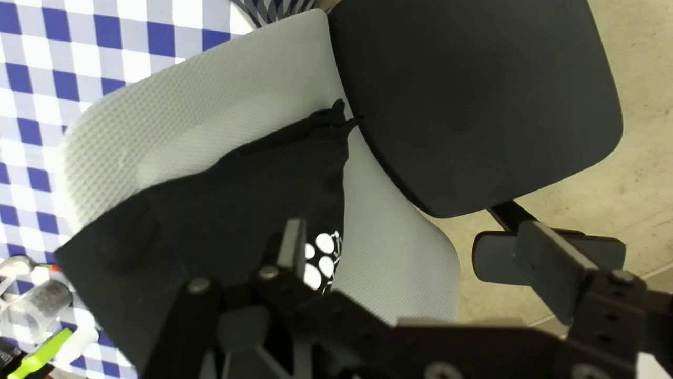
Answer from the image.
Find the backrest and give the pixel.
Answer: (477, 105)
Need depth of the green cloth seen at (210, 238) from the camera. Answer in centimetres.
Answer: There isn't a green cloth in this view.
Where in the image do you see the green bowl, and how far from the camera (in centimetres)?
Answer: I'd need a view that shows the green bowl, and this one doesn't.
